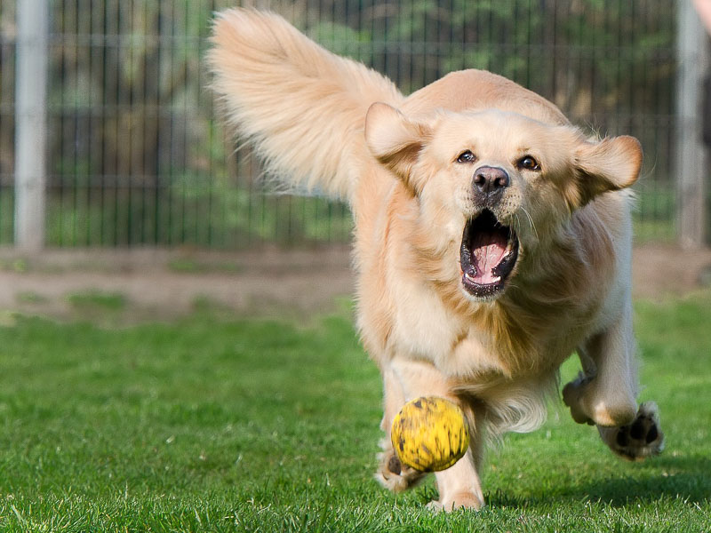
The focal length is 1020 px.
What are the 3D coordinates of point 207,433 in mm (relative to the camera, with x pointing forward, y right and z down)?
(5465, -791, 896)

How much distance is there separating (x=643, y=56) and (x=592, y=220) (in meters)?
7.99

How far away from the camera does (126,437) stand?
17.4 ft

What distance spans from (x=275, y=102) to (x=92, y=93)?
6.30 meters

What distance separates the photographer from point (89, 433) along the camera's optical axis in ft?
17.6

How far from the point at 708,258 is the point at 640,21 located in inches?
108

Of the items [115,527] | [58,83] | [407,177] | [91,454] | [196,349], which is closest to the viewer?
[115,527]

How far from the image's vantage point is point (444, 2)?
36.1 feet

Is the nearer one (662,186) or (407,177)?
(407,177)

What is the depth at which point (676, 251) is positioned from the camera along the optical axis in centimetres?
1095

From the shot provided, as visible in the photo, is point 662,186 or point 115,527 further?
point 662,186

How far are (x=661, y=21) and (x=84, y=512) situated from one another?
31.8 ft

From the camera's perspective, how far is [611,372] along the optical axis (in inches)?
155

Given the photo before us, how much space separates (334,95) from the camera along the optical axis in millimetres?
5203

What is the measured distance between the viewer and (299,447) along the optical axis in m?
5.23

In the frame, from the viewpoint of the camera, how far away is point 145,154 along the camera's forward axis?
1111 cm

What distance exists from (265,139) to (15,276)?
596cm

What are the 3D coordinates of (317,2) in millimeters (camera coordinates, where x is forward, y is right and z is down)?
(10984, -406, -2842)

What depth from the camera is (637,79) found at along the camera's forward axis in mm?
11234

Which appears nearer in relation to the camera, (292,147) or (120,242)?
(292,147)

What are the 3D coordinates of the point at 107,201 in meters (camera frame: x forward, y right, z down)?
(11.06, -2.69, -0.71)

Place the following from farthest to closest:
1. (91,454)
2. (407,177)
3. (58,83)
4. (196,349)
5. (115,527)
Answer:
(58,83)
(196,349)
(91,454)
(407,177)
(115,527)

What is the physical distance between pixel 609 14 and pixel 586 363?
26.1 ft
